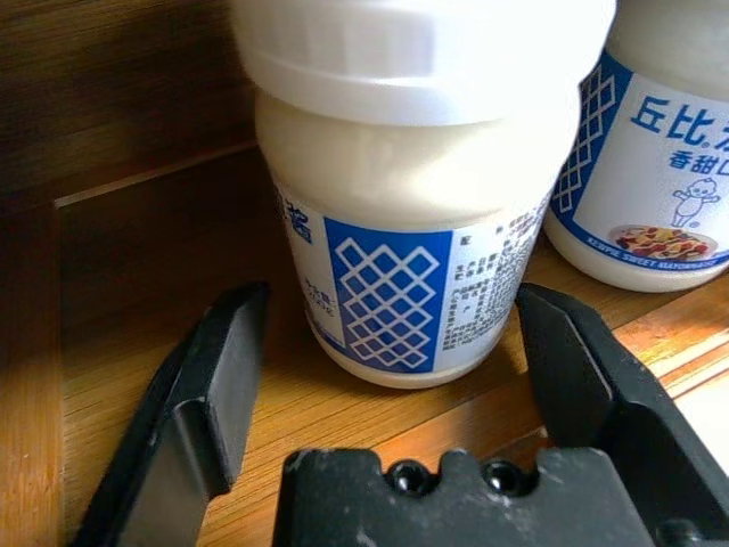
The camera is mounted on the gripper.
**In terms of distance from the camera, does the point at [68, 305] exceed the point at [559, 109]?
A. No B. Yes**
B. Yes

**Tell me which of the point at [254, 62] and the point at [50, 366] is more distant from the lens.
A. the point at [254, 62] B. the point at [50, 366]**
B. the point at [50, 366]

**Distance of the point at [218, 344] from the lens?
A. 37 mm B. 17 mm C. 80 mm D. 174 mm**
C. 80 mm

**Range to the point at [264, 400]?
A. 55 mm B. 118 mm**
B. 118 mm

